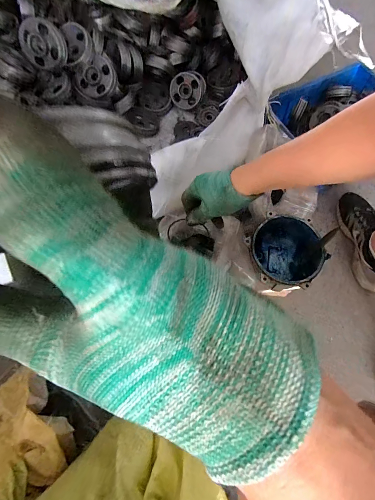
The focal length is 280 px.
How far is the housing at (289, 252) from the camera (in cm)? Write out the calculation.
Edges: (250, 254), (330, 255)
Actual size ≈ 16.9 cm
Size in the image = √((330 − 250)² + (255 − 254)²) = 80 px
Depth = focal length × actual size / size in the image = 280 × 16.9 / 80 = 59.1 cm
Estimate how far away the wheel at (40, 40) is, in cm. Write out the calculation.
Edges: (42, 18), (42, 69)
Actual size ≈ 10.6 cm
Size in the image = 69 − 18 = 51 px
Depth = focal length × actual size / size in the image = 280 × 10.6 / 51 = 58.2 cm
